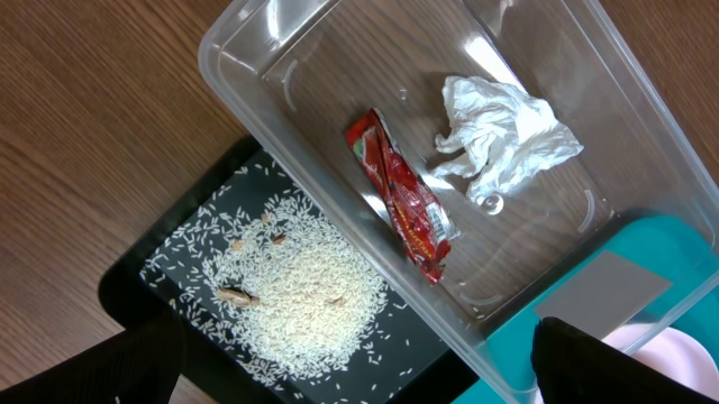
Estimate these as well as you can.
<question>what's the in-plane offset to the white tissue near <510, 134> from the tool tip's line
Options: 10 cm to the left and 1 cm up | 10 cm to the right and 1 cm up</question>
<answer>10 cm to the right and 1 cm up</answer>
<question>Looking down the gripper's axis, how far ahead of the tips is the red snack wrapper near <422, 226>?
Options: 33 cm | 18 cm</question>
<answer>18 cm</answer>
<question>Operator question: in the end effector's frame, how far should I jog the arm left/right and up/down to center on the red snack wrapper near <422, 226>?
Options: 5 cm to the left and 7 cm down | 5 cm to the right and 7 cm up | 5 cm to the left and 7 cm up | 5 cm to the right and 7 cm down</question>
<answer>5 cm to the right and 7 cm down</answer>
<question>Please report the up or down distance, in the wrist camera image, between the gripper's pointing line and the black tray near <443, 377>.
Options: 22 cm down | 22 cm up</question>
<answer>22 cm down</answer>
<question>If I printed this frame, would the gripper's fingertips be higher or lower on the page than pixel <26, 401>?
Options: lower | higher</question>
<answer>higher</answer>
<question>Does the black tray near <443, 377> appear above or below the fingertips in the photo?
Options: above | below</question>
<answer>below</answer>
